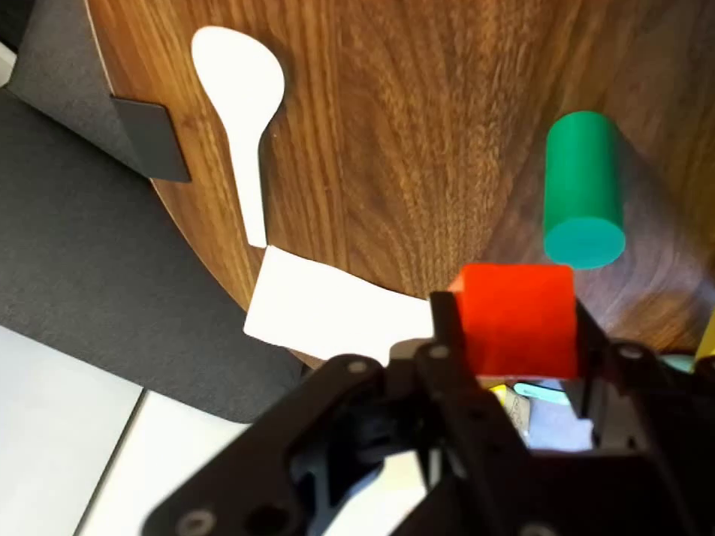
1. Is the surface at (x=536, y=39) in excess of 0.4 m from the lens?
no
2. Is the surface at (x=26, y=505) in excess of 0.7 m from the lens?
yes
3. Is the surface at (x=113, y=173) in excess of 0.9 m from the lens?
yes
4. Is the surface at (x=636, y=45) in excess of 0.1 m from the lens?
yes
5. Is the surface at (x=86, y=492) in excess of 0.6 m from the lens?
yes
